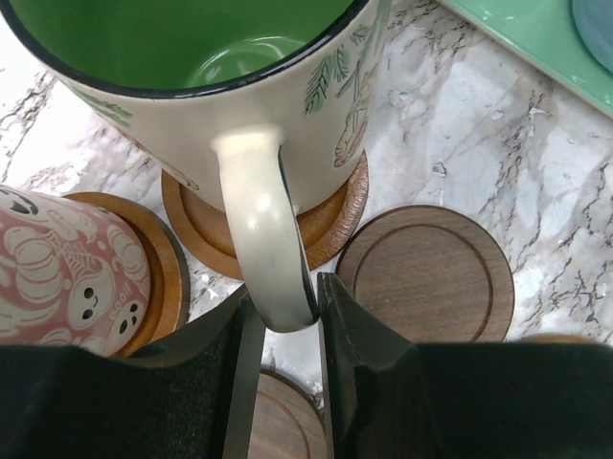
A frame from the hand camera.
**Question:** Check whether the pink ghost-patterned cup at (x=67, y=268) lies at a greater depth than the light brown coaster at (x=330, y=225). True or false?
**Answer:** false

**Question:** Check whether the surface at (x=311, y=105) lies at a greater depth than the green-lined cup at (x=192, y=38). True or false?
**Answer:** false

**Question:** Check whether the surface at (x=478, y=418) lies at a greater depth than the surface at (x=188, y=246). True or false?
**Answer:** false

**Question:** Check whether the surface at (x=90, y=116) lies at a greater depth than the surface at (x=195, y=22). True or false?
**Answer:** true

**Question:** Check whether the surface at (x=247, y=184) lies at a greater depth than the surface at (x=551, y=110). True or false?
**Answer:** false

